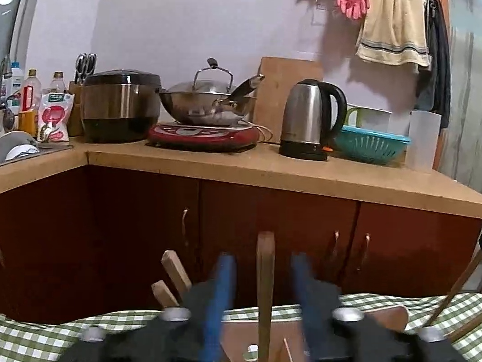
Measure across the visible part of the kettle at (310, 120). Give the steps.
Physical size ~ 17.2 cm
Edge pixels: (283, 113), (341, 128)
Size in pixels = sqrt((341 - 283)**2 + (128 - 113)**2) = 60 px
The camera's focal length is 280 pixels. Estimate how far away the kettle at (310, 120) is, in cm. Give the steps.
Distance from the camera = focal length * physical size / size in pixels = 280 * 17.2 / 60 = 80.3 cm
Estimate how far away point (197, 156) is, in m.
0.678
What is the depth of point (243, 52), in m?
1.067
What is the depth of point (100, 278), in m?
0.763
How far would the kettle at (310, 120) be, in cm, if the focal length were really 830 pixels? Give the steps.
Distance from the camera = focal length * physical size / size in pixels = 830 * 17.2 / 60 = 237.9 cm
